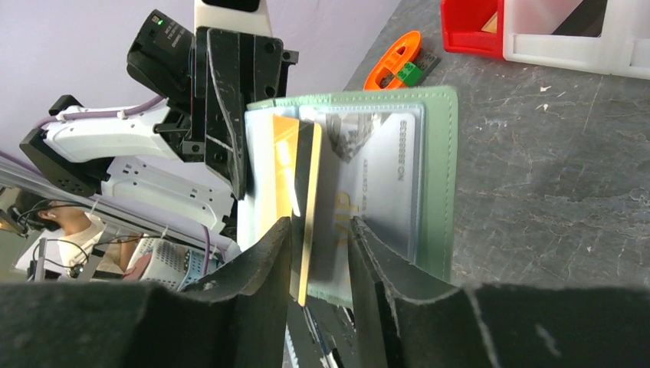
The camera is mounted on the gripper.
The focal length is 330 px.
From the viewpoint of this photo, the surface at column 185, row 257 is 0.92 m away.
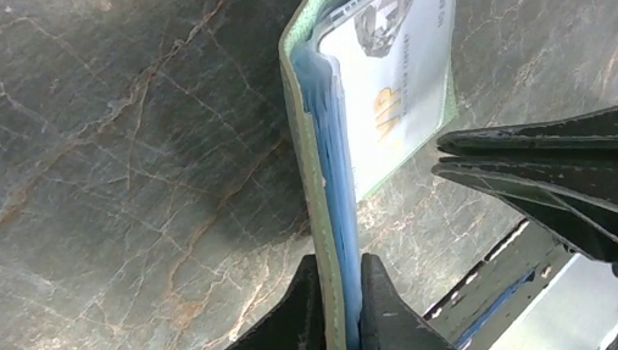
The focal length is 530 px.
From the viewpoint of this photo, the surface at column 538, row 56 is 0.26 m away.
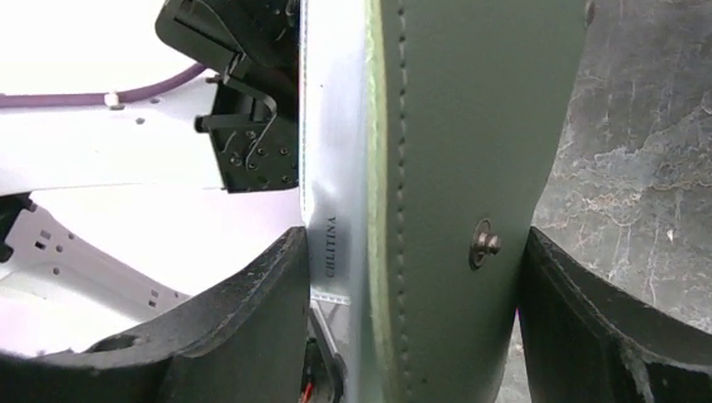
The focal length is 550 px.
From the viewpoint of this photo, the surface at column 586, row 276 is 0.10 m away.
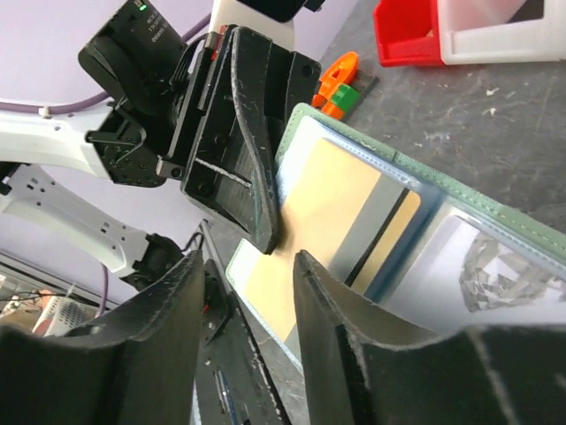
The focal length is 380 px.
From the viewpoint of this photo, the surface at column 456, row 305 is 0.13 m away.
